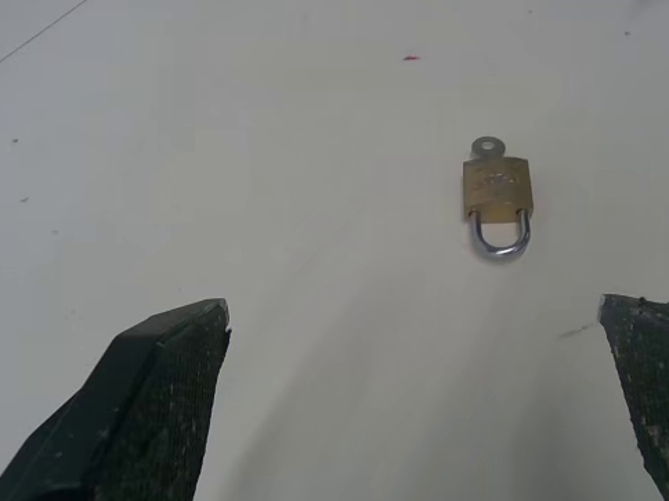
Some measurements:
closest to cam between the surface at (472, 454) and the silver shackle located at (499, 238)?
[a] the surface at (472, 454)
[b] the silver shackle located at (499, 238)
a
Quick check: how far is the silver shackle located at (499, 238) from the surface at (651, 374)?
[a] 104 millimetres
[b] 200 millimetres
a
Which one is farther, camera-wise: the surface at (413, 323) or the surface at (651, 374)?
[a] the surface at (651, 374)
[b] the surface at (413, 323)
b
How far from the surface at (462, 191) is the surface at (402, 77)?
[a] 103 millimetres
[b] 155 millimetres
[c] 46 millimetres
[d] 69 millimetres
d
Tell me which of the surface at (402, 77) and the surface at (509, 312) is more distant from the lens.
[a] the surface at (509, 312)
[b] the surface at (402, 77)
b
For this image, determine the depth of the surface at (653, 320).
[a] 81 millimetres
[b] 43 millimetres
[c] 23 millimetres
a
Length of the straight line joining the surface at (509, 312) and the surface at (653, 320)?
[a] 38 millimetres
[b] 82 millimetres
b
